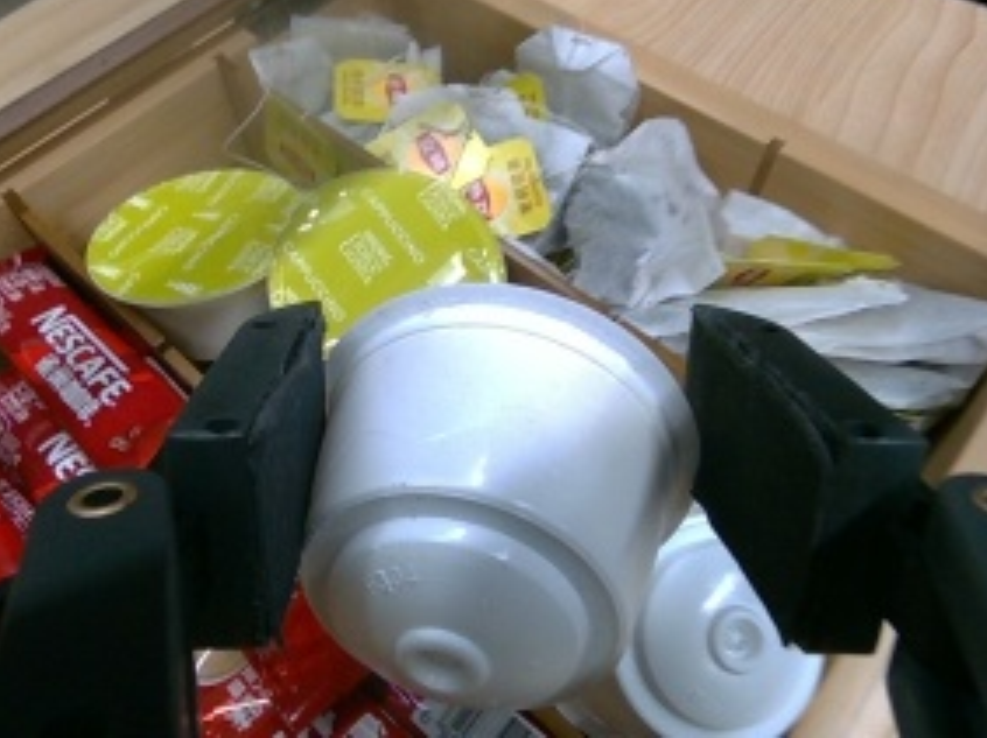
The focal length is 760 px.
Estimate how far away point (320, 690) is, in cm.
12.1
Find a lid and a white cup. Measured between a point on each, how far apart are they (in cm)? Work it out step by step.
Lid: pixel (386, 239), depth ≈ 17.1 cm
White cup: pixel (509, 459), depth ≈ 7.2 cm
Gap in the image plane ≈ 3.6 cm
Depth gap = 17.1 - 7.2 = 9.9 cm
Distance = sqrt(gap in the image plane^2 + depth gap^2) = sqrt(3.6^2 + 9.9^2) = 10.5 cm
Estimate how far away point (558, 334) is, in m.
0.082
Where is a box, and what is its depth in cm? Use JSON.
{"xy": [82, 103], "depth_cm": 20.5}
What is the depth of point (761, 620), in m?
0.119
